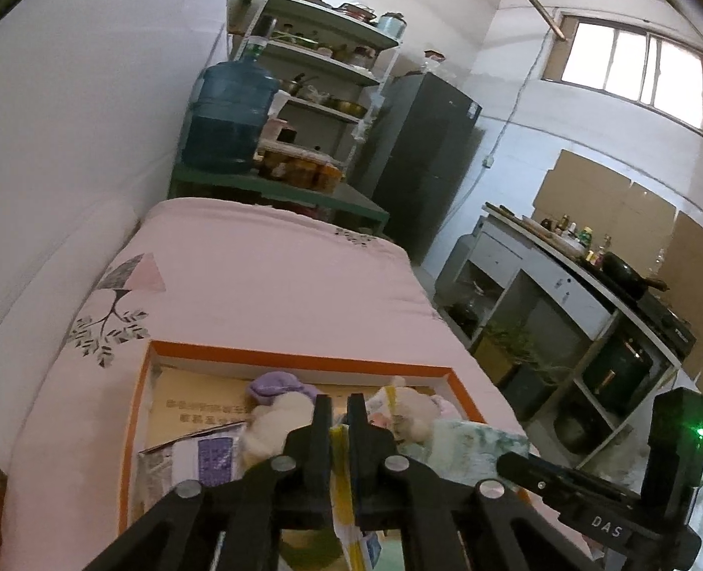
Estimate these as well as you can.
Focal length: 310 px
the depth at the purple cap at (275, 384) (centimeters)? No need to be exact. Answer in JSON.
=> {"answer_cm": 21}
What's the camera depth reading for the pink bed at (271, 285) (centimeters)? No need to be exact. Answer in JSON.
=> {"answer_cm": 39}
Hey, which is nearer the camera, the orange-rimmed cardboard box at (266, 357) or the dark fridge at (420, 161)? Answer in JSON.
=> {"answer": "orange-rimmed cardboard box"}
